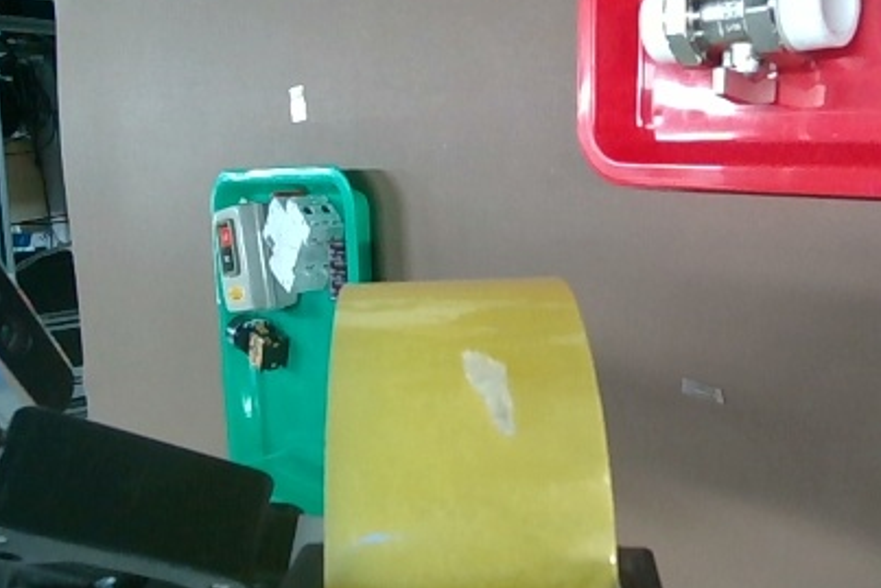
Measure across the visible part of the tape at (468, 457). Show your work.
Physical size ≈ 4.7 cm
Opposite edges: (327, 547), (615, 536)
Size in the image = √((615 − 327)² + (547 − 536)²) = 288 px
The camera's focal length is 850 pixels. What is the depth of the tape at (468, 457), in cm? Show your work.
Depth = focal length × physical size ÷ size in the image = 850 × 4.7 ÷ 288 = 13.9 cm
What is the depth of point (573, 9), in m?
0.521
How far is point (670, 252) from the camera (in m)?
0.491
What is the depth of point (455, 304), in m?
0.169
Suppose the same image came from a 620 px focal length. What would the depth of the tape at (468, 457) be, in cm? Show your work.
Depth = focal length × physical size ÷ size in the image = 620 × 4.7 ÷ 288 = 10.1 cm
